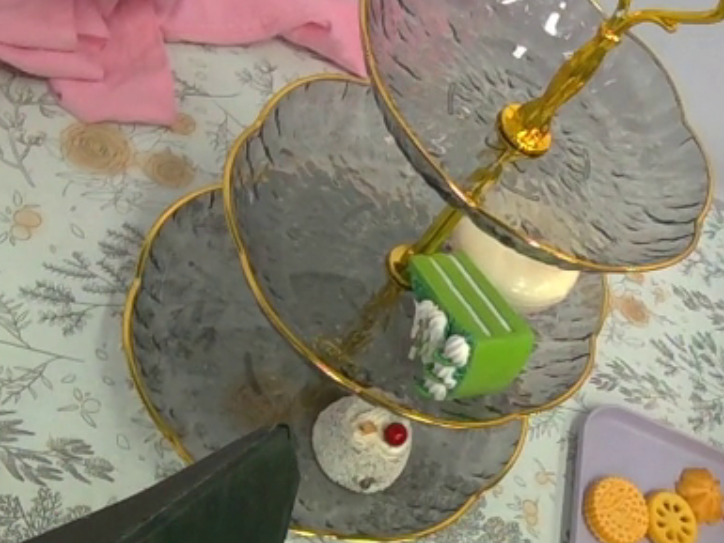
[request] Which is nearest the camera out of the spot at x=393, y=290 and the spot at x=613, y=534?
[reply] The spot at x=393, y=290 is closer to the camera.
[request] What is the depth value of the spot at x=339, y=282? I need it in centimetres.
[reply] It's about 39.2 centimetres away.
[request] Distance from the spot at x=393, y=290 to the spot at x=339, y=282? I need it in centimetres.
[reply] Best guess: 2.9 centimetres.
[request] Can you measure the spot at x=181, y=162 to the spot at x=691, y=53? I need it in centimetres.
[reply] Estimated: 42.6 centimetres.
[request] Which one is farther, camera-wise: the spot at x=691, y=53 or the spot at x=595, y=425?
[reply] The farther one is the spot at x=691, y=53.
